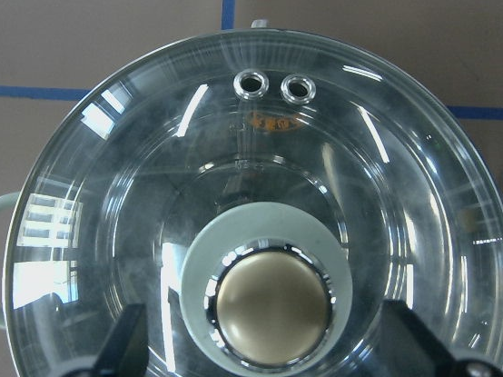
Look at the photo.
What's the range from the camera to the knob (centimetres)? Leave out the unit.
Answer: 14.0
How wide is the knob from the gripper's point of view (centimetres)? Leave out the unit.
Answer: 3.9
